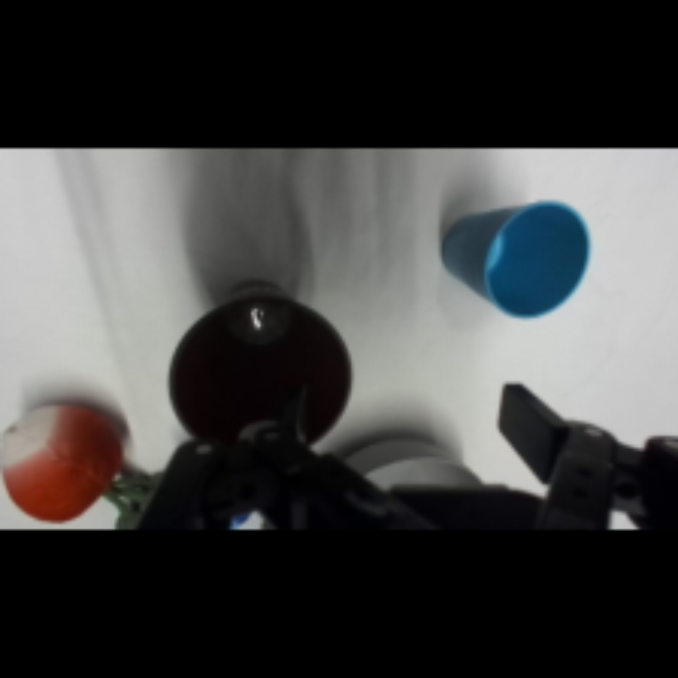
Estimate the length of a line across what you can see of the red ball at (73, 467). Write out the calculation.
True span ≈ 8.0 cm
Edge pixels: (22, 416), (101, 495)
Span in pixels = √((101 - 22)² + (495 - 416)²) = 112 px
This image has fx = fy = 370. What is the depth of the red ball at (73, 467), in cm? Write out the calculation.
Distance = focal length · true span / span in pixels = 370 · 8.0 / 112 = 26.4 cm
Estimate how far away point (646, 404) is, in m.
0.433
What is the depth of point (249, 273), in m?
0.296
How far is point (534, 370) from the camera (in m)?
0.384
